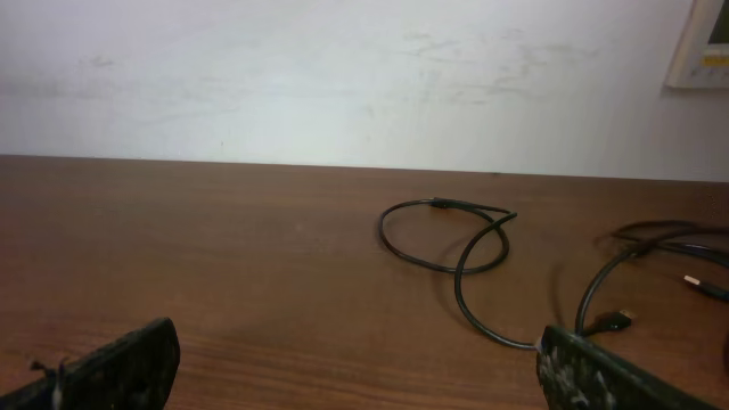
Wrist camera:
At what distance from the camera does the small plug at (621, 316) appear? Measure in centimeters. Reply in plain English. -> The camera sees the small plug at (621, 316) at a depth of 32.0 cm.
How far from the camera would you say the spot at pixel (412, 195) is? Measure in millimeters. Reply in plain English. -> The spot at pixel (412, 195) is at a depth of 543 mm.
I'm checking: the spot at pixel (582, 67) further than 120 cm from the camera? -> no
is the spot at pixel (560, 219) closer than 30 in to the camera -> yes
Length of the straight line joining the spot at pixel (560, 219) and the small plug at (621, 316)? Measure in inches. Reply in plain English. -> Between the spot at pixel (560, 219) and the small plug at (621, 316), the distance is 7.0 in.
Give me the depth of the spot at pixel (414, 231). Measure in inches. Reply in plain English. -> The camera sees the spot at pixel (414, 231) at a depth of 18.1 in.
